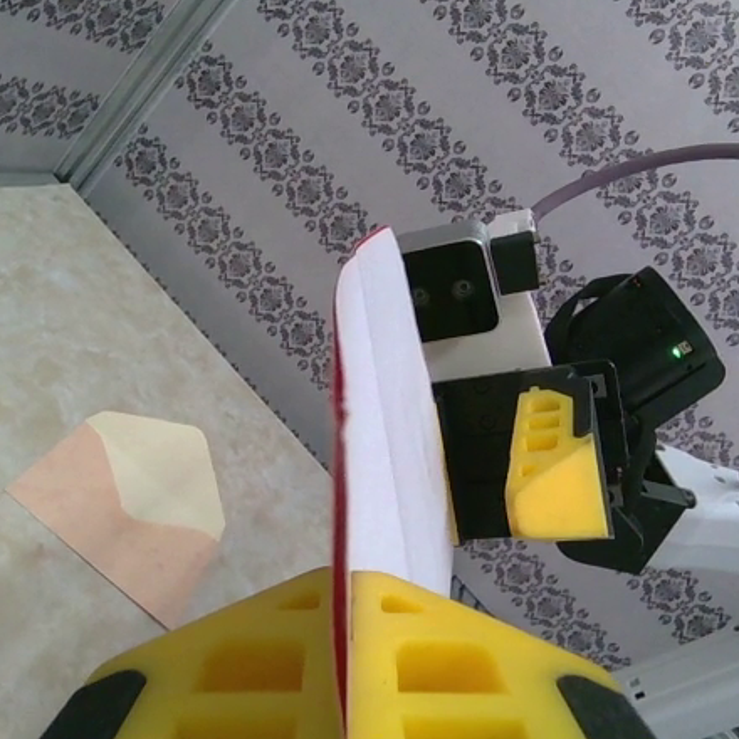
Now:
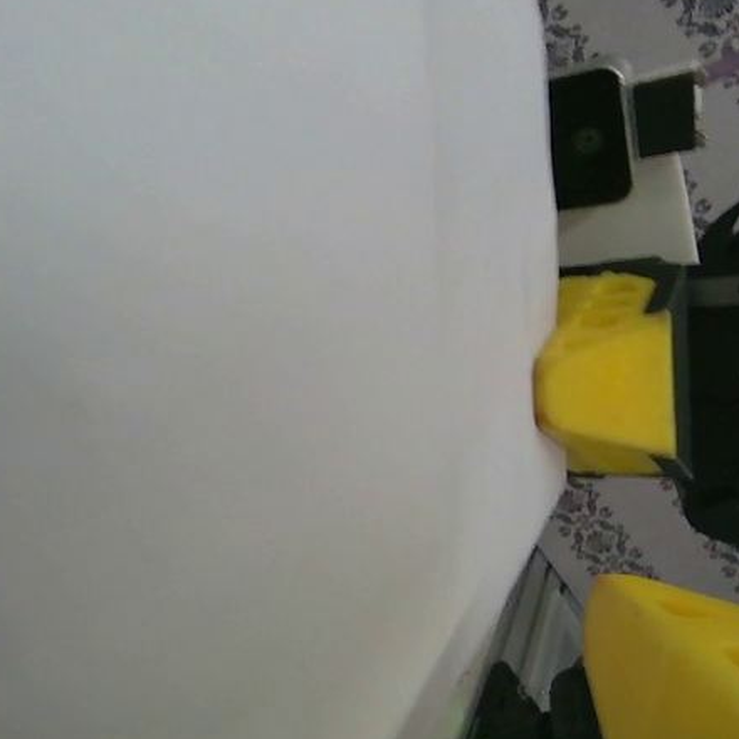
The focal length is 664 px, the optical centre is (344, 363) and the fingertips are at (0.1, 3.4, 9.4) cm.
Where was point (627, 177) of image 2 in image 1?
[494, 313]
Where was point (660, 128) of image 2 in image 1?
[514, 274]
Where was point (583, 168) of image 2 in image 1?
[462, 310]
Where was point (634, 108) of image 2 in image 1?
[493, 262]
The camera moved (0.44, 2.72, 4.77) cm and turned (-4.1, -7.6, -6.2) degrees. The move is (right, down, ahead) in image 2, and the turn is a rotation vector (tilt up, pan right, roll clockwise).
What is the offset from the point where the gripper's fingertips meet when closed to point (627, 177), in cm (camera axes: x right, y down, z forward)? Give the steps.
In image 1: (494, 313)
Lens distortion: small
With the camera's turn undone = (494, 313) rotated by (4.1, 7.6, 6.2) degrees = (599, 284)
Shift in y = 284 − 177 = 107 px
Pixels from centre = 284 − 363 = -79 px
Depth = (focal length × move down − pixels from centre × move ahead) / shift = (664 × 2.72 − (-79) × 4.77) / 107 = (1806.08 − (-376.83)) / 107 = 2182.91 / 107 = 20.4 cm
Right of the camera = (x − centre x) × depth / focal length = (627 − 344) × 20.4 / 664 = 8.7 cm
Down from the camera = (y − centre y) × depth / focal length = (177 − 363) × 20.4 / 664 = -5.7 cm
Offset = (right, down, depth) − fingertips = (8.7, -5.7, 20.4) − (0.1, 3.4, 9.4) = (8.6, -9.1, 11.0) cm
Would closing now pinch that exact spot? no
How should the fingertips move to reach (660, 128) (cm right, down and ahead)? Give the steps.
In image 1: (514, 274)
Lens distortion: small
With the camera's turn undone = (514, 274) rotated by (4.1, 7.6, 6.2) degrees = (626, 245)
Shift in y = 245 − 128 = 117 px
Pixels from centre = 245 − 363 = -118 px
Depth = (focal length × move down − pixels from centre × move ahead) / shift = (664 × 2.72 − (-118) × 4.77) / 117 = (1806.08 − (-562.86)) / 117 = 2368.94 / 117 = 20.2 cm
Right of the camera ≈ 9.8 cm
Down from the camera ≈ -7.3 cm
Offset = (right, down, depth) − fingertips = (9.8, -7.3, 20.2) − (0.1, 3.4, 9.4) = (9.7, -10.7, 10.8) cm
Would closing now pinch that exact spot? no
